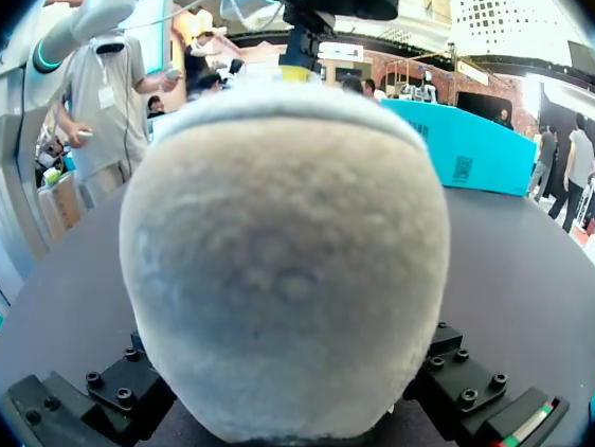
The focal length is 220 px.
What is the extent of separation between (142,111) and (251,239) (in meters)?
1.069

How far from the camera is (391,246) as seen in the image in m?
0.039

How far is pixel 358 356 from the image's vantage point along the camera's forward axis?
0.039 m

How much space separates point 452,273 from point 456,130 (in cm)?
26.2

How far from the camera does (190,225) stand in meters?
0.037

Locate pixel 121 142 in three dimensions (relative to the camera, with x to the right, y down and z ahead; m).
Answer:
(-0.717, -0.341, 0.655)

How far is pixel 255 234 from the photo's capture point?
37 mm

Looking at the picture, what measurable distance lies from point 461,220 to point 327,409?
0.923 feet

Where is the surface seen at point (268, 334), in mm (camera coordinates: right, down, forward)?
(-5, 20, 37)

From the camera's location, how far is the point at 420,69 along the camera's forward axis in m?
4.180

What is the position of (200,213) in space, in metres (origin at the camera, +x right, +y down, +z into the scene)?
(-0.017, -0.002, 0.037)

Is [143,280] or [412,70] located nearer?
[143,280]

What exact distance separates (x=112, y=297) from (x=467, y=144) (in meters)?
0.511

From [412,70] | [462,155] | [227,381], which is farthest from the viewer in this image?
[412,70]

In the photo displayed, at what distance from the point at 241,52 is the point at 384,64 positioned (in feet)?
12.008

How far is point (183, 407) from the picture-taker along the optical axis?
0.246 ft

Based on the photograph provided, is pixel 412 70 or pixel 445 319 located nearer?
pixel 445 319

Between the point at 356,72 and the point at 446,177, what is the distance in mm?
5793

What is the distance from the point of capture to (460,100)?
4.049 metres

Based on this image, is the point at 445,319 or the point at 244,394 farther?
the point at 445,319

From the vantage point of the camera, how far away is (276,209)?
3.7cm

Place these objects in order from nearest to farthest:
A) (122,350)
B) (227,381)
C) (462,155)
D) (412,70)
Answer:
(227,381), (122,350), (462,155), (412,70)

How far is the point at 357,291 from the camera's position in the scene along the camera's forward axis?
0.125ft
